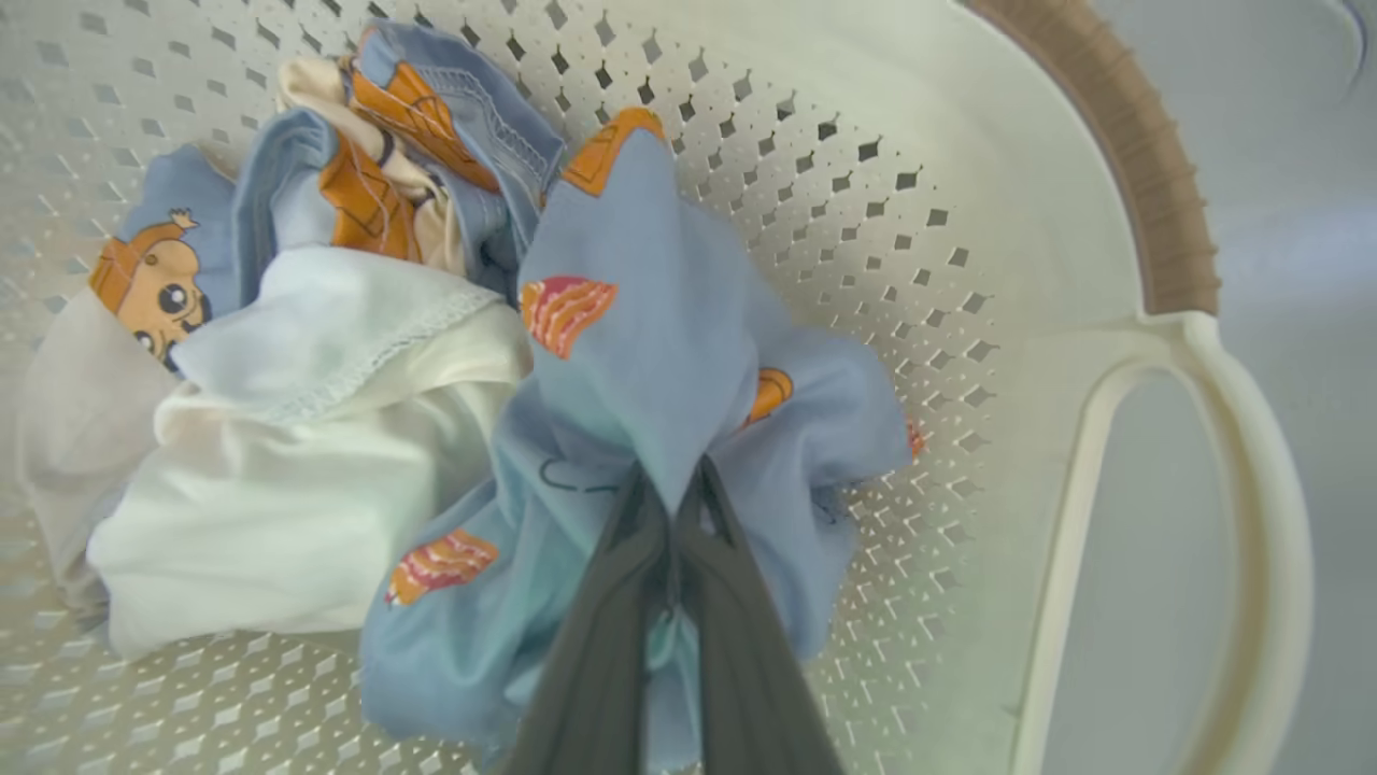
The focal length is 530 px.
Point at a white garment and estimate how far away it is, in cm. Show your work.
Pixel: (323, 426)
Edges: (233, 629), (401, 262)
Span in the image = √((401 − 233)² + (629 − 262)²) = 404 px
True span ≈ 9.6 cm
Distance = focal length × true span / span in the image = 530 × 9.6 / 404 = 12.6 cm
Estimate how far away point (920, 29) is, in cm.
9.4
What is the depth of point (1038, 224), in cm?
10.4
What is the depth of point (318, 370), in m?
0.117
